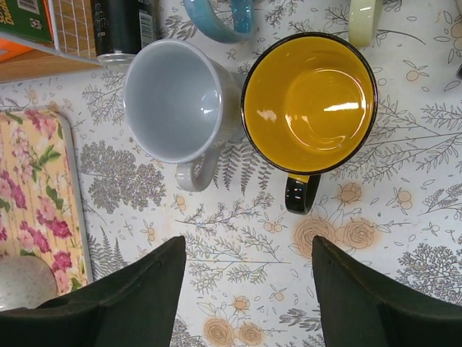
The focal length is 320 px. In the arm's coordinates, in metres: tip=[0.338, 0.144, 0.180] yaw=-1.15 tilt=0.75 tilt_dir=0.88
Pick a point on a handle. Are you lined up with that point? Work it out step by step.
Handle: at (301, 188)
Going straight down, the gripper lands at: (298, 202)
Offset right in the image ≈ 0.002 m
Offset up in the image ≈ 0.011 m
Image right, in the arm's axes = (cos(yaw), sin(yaw)) = (cos(-1.15), sin(-1.15)) = (0.408, -0.913)
Image up, in the arm's axes = (-sin(yaw), cos(yaw)) = (0.913, 0.408)
Move = offset right × image right + offset up × image up = 0.002 × (0.408, -0.913) + 0.011 × (0.913, 0.408) = (0.011, 0.003) m
New position = tip + move = (0.338, 0.144) + (0.011, 0.003) = (0.349, 0.147) m
Length of the move = √(0.011² + 0.003²) = 0.011 m
Lined up (within 0.02 m)? 0.011 < 0.02, so yes
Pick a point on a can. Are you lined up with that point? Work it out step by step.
Can: at (123, 22)
Going straight down, the gripper lands at: (298, 202)
Offset right in the image ≈ -0.167 m
Offset up in the image ≈ 0.145 m
Image right, in the arm's axes = (cos(yaw), sin(yaw)) = (cos(-1.15), sin(-1.15)) = (0.408, -0.913)
Image up, in the arm's axes = (-sin(yaw), cos(yaw)) = (0.913, 0.408)
Move = offset right × image right + offset up × image up = -0.167 × (0.408, -0.913) + 0.145 × (0.913, 0.408) = (0.064, 0.212) m
New position = tip + move = (0.338, 0.144) + (0.064, 0.212) = (0.402, 0.356) m
Length of the move = √(0.064² + 0.212²) = 0.221 m
Lined up (within 0.02 m)? 0.221 ≥ 0.02, so no
